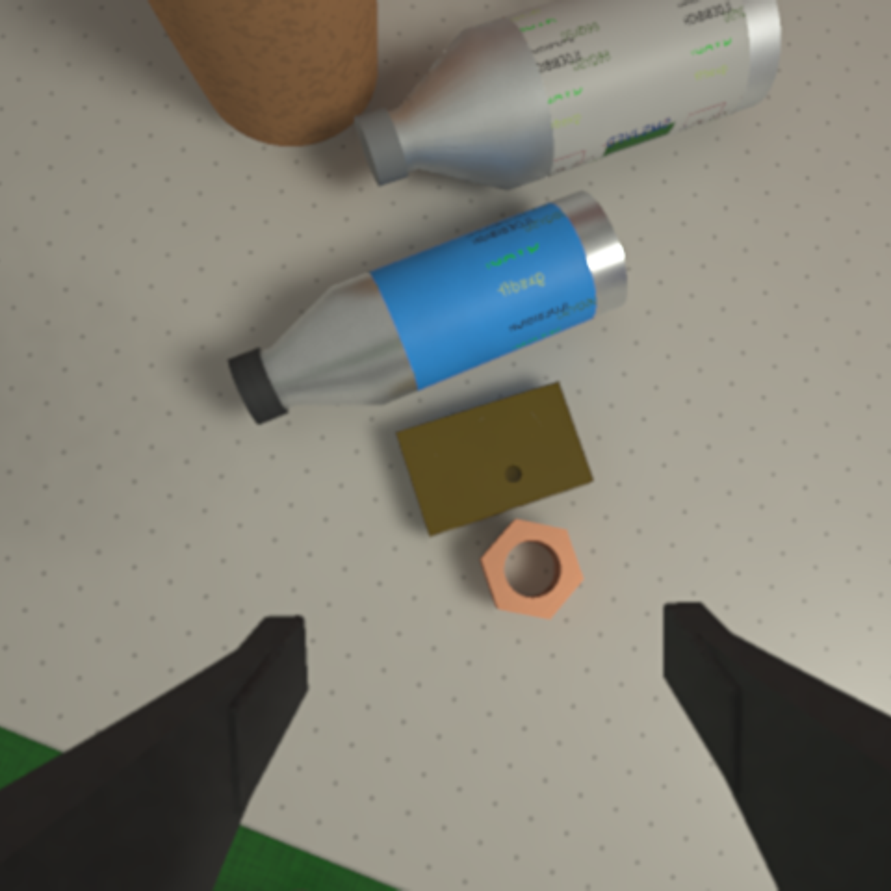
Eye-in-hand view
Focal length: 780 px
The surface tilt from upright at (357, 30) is 3°.
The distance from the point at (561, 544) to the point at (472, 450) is 2.2 inches.
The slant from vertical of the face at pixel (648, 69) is 55°.
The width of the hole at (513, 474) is 0.3 inches.
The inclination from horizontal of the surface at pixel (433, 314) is 15°.
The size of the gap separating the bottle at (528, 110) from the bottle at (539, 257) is 0.5 inches.
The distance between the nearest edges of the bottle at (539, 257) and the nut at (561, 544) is 2.6 inches.
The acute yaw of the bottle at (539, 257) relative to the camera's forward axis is 64°.
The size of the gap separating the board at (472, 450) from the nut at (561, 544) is 0.2 inches.
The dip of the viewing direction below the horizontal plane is 81°.
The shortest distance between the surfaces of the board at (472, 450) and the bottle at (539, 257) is 0.5 inches.
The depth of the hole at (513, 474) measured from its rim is 0.2 inches.
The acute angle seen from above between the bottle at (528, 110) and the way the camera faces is 66°.
